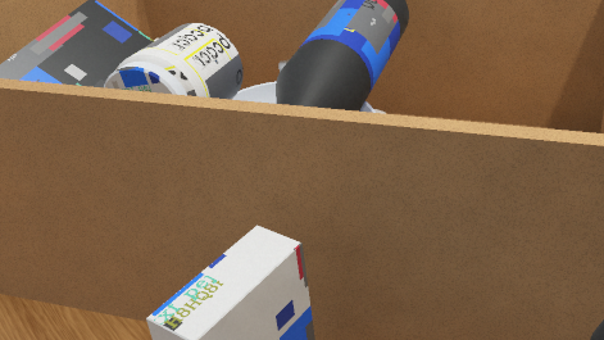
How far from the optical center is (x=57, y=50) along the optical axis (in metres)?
0.666

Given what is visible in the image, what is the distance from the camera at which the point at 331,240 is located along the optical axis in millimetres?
502

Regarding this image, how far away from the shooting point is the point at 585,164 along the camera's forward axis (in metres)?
0.399

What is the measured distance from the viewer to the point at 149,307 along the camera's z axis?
618 millimetres

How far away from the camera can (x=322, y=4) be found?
832 mm

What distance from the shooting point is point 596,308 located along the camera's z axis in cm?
45.3

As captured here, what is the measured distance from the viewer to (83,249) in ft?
1.983

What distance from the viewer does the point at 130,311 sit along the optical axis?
0.630 m

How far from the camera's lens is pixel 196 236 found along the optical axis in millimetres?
548
